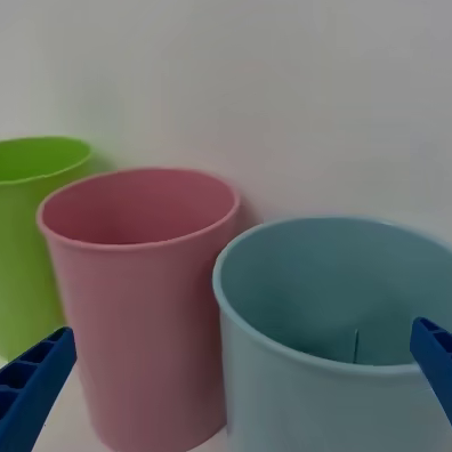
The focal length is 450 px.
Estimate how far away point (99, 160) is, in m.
0.55
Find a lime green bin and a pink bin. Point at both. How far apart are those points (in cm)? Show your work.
Lime green bin: at (14, 288), depth ≈ 46.3 cm
Pink bin: at (134, 272), depth ≈ 31.6 cm
Offset across the image ≈ 16.4 cm
Depth offset = 46.3 - 31.6 = 14.7 cm
Straight-line distance = sqrt(offset across the image^2 + depth offset^2) = sqrt(16.4^2 + 14.7^2) = 22.0 cm
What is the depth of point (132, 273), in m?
0.32
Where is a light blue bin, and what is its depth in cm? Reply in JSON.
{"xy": [331, 429], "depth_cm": 22.6}
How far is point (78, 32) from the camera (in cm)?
49.3
